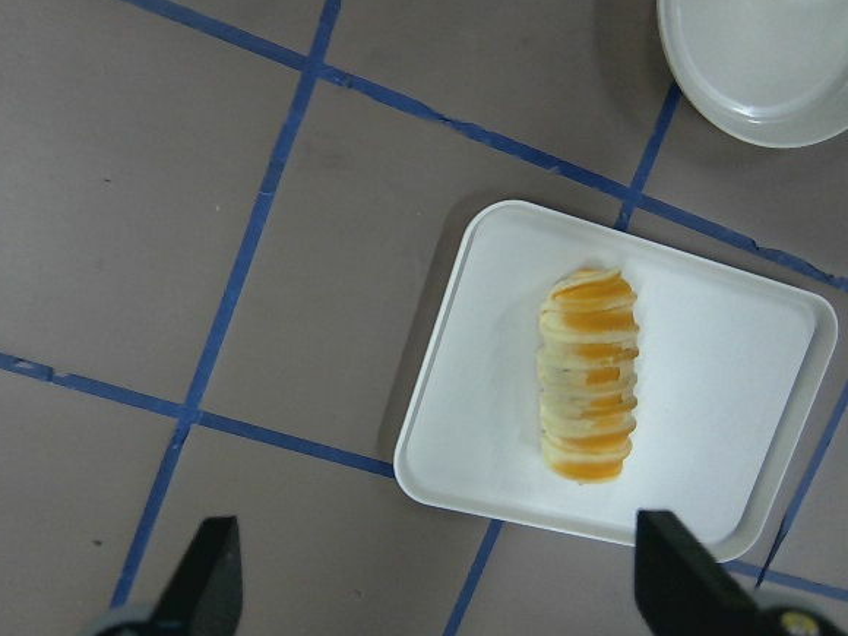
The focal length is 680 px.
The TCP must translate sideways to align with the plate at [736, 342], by 25.0 centimetres right.
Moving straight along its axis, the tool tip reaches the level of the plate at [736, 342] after 34.6 centimetres.
